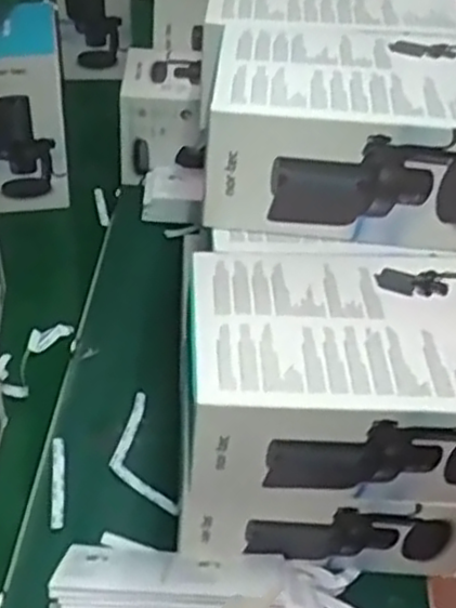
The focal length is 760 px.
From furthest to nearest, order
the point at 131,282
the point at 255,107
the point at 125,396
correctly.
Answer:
the point at 131,282 → the point at 125,396 → the point at 255,107

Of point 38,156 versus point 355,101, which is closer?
point 355,101

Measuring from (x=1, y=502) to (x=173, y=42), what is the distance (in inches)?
24.10

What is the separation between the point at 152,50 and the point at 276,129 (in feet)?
1.657

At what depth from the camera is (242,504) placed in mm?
621

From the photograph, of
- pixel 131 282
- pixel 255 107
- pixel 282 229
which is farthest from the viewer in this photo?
pixel 131 282

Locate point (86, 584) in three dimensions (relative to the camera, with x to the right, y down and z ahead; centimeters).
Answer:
(-11.2, 21.6, 60.9)

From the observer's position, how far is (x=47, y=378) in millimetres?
816

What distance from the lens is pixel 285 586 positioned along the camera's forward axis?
63.1 centimetres

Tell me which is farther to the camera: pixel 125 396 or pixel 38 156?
pixel 38 156

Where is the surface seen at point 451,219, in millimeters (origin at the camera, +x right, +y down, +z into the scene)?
(172, -68, 621)

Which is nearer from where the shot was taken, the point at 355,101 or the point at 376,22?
the point at 355,101

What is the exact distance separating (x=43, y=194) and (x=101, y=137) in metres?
0.361

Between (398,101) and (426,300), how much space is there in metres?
0.151

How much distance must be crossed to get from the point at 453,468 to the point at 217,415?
0.605 feet

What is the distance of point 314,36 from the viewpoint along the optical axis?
64.1 centimetres

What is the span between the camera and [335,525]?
0.639m

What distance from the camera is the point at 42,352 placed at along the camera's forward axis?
2.741 ft

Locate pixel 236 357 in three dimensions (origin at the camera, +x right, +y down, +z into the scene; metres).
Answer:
(0.005, 0.036, 0.546)

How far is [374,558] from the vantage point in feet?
2.278

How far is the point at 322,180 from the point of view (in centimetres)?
59.8

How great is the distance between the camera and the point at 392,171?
1.935ft

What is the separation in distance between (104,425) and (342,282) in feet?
0.998
